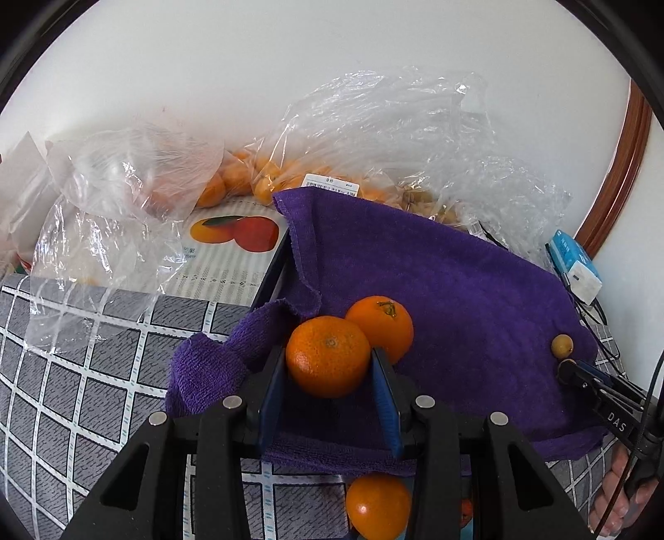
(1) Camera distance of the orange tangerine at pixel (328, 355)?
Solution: 0.101 metres
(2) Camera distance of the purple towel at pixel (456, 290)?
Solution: 0.216 metres
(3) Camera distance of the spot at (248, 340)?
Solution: 0.112 metres
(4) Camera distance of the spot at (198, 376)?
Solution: 0.089 metres
